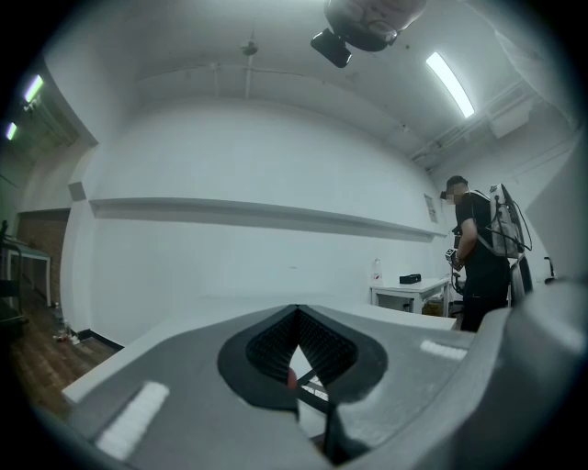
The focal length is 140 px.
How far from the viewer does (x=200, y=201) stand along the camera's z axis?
0.928 metres

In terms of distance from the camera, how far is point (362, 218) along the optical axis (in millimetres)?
1306

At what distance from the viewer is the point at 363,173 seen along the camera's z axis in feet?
4.769

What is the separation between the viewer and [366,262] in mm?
1346

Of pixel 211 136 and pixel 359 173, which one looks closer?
pixel 211 136

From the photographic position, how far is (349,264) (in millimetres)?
1282

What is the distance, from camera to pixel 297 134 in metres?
1.293

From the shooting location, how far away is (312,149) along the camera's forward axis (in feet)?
4.278

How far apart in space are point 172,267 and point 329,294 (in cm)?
130.8

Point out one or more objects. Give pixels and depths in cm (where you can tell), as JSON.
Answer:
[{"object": "small white side table", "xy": [413, 293], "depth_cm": 85.0}, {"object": "person", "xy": [482, 258]}]

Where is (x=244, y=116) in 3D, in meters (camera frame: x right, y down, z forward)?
(-0.536, -1.279, 1.168)

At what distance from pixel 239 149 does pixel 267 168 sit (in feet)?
1.083

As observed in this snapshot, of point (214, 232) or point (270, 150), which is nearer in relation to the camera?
point (214, 232)

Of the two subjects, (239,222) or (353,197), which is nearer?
(239,222)

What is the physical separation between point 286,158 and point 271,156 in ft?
0.449

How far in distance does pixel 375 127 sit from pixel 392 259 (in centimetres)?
193.0

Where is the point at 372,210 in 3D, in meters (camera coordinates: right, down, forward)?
(0.836, -0.261, 1.365)

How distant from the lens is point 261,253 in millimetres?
1072
